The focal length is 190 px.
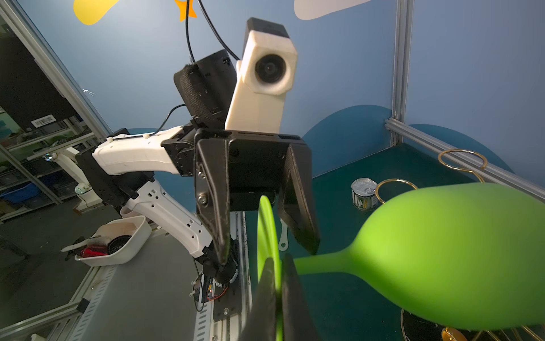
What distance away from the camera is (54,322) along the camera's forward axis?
584 mm

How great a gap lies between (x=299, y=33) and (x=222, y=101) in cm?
50.5

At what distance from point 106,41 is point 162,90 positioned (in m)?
0.16

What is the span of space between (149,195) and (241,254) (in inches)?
12.67

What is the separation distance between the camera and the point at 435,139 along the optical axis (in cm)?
65.5

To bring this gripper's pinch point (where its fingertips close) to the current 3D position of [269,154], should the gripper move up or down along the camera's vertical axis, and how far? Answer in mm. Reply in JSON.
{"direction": "up", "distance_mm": 52}

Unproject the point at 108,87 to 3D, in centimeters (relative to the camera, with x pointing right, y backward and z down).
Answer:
(-48.9, -56.4, -18.9)

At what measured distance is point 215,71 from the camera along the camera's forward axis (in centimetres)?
20.2

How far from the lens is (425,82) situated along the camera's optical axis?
641mm

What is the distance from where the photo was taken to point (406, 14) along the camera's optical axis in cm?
61.3

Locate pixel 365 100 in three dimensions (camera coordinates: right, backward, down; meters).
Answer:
(0.355, -0.745, -0.201)

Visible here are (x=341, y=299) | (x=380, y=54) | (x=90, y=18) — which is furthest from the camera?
(x=380, y=54)

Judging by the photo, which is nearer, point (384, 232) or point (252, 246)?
point (384, 232)

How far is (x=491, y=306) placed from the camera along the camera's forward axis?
0.315 feet

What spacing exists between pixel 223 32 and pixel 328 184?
0.59m

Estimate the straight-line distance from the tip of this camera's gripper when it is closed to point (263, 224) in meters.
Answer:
0.02

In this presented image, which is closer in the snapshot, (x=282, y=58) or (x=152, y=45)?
(x=282, y=58)

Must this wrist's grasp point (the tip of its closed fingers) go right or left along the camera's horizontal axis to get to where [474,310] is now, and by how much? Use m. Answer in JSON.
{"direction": "right", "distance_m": 0.103}

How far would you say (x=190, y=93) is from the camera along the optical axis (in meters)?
0.22

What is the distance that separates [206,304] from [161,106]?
55.8 cm

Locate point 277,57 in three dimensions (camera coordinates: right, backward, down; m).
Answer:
(0.002, -0.138, -0.066)

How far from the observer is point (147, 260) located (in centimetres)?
67.9

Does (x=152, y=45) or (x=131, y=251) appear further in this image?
(x=131, y=251)

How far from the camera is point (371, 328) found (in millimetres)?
383

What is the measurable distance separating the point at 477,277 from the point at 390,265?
0.04 m

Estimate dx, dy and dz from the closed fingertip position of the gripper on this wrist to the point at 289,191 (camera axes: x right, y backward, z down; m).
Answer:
(0.015, -0.080, -0.020)

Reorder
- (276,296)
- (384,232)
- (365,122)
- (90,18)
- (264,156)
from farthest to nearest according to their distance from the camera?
(365,122)
(90,18)
(264,156)
(384,232)
(276,296)
